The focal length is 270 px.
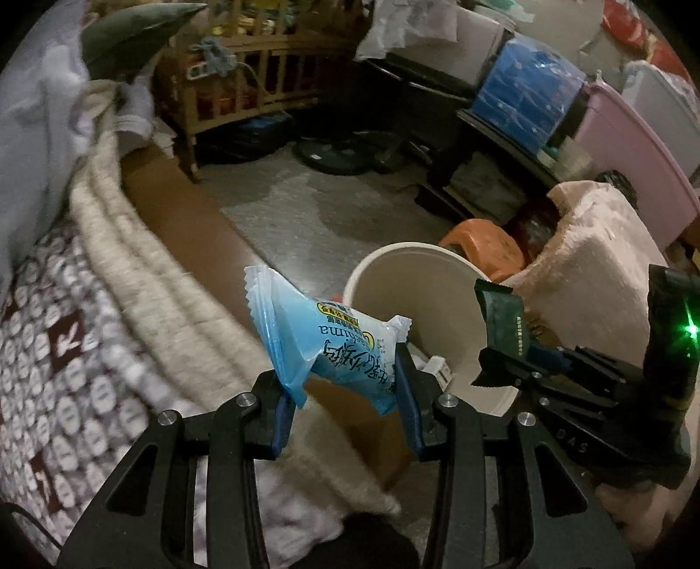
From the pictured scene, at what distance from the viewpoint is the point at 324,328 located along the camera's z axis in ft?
0.29

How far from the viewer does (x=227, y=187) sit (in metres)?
0.88

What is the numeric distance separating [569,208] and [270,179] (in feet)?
3.43

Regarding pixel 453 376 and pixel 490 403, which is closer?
pixel 490 403

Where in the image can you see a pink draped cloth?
(599, 272)

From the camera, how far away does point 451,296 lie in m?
0.43

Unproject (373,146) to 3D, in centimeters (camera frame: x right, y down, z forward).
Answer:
(13.6, -66.8, 116.8)

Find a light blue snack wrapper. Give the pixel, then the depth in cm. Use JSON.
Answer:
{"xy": [325, 339], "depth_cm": 8.8}

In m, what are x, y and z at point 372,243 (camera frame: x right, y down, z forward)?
(0.089, -0.141, 0.876)

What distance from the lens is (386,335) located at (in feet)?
0.36

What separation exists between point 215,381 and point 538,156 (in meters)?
0.96

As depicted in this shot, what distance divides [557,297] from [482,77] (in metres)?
0.81

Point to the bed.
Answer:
(69, 350)

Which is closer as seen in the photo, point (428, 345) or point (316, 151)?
point (428, 345)

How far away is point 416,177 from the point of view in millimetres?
1179

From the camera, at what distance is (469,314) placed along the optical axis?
41.3 centimetres

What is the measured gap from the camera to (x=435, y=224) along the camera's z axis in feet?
3.30

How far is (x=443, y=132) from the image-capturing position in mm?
1072

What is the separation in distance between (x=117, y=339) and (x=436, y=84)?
1.07 meters

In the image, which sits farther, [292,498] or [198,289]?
[198,289]
